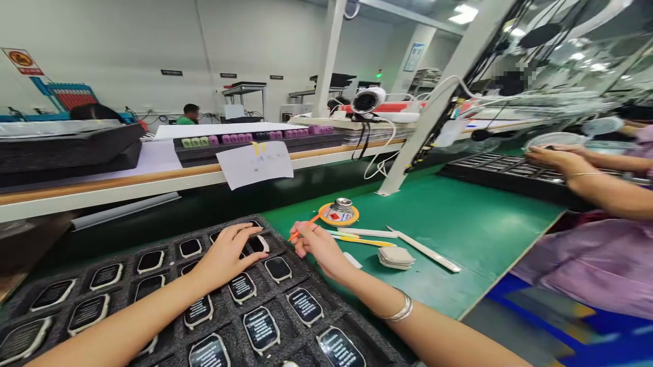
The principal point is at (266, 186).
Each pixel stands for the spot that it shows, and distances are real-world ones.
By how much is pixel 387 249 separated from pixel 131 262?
19.40 inches

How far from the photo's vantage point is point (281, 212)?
578 millimetres

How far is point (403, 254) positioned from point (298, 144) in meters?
0.342

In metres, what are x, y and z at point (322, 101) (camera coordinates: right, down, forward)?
(0.243, -0.490, 0.713)

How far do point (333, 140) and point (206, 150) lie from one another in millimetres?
284

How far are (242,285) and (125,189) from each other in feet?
0.887

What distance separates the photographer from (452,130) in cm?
44.1

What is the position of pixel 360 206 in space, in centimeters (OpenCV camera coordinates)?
(30.4, 9.1, 52.7)

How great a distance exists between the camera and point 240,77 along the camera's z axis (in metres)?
2.738

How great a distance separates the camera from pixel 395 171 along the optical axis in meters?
0.549

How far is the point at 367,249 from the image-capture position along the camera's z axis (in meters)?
0.357

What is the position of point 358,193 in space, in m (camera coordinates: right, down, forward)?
(0.340, 0.036, 0.605)

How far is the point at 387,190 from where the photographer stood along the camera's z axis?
587mm

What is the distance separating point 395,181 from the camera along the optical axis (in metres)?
0.562

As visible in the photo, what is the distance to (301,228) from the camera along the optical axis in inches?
11.54

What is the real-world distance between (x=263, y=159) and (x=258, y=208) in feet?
2.119

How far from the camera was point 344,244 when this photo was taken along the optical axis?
1.204 feet

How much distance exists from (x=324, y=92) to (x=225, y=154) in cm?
68.8
